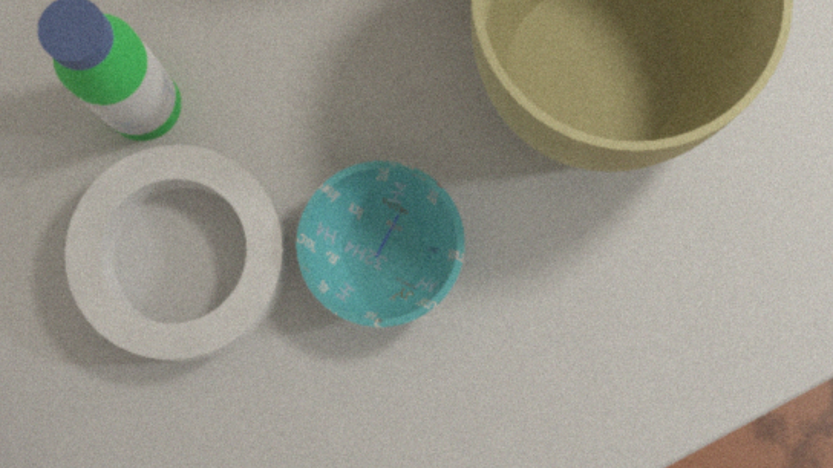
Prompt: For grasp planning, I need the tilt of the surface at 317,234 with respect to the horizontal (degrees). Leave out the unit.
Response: 59

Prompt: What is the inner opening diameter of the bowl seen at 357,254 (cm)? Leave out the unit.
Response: 7.8

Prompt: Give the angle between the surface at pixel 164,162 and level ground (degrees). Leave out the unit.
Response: 0

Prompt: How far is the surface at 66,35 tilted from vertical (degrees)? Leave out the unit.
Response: 90

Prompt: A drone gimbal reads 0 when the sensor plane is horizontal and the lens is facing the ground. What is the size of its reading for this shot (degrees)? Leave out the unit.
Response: 9

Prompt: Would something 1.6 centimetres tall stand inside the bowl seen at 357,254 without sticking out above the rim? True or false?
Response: true

